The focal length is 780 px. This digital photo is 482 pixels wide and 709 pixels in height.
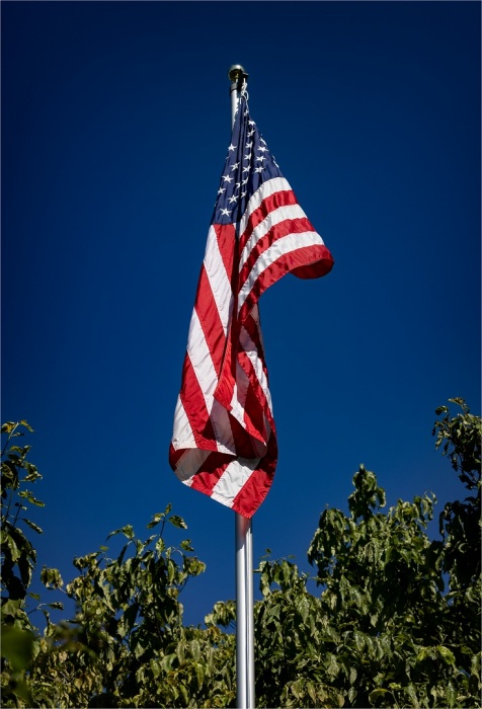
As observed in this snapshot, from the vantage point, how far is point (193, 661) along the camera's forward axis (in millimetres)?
5301

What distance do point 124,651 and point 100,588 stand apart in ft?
1.81

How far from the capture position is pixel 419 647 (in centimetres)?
545

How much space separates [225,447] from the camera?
514cm

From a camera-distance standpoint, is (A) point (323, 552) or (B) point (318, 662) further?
(A) point (323, 552)

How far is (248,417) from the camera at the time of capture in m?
5.14

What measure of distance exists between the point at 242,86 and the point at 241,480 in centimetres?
312

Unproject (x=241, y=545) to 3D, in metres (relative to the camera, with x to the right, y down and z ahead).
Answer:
(0.00, 1.19, 4.87)

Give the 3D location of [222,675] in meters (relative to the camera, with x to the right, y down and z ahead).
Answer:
(-0.14, 2.39, 5.82)

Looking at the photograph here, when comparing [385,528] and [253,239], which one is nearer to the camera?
[253,239]

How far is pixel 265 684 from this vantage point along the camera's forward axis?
5.88 m

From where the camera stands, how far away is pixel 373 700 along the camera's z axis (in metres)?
5.21

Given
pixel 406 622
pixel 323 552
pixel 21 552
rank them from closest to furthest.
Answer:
1. pixel 21 552
2. pixel 406 622
3. pixel 323 552

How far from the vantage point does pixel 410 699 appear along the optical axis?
16.6 feet

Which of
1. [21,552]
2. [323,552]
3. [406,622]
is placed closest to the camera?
[21,552]

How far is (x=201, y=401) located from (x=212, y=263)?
107 cm

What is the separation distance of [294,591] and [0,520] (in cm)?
239

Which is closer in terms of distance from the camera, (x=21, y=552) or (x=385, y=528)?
(x=21, y=552)

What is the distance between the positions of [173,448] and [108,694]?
1532 mm

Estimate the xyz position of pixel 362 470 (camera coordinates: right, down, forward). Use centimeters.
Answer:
(120, 115, 776)

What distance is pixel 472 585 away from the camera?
18.5ft

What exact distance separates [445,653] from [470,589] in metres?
0.58

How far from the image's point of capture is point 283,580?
6.39 meters
